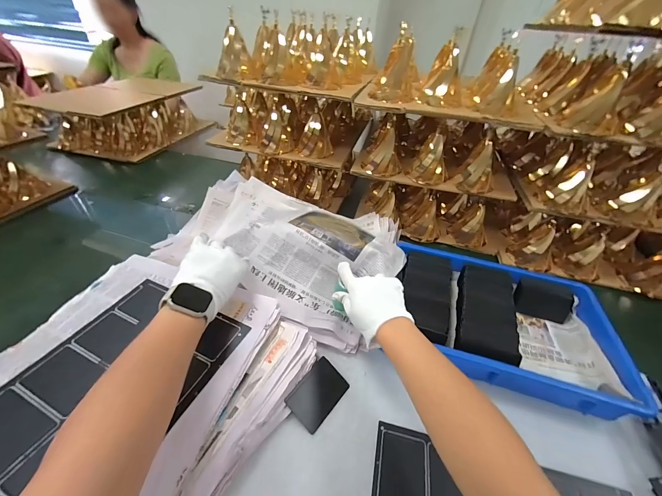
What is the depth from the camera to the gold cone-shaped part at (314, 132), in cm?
67.1
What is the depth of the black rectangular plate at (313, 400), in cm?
40.2
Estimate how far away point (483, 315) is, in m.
0.476
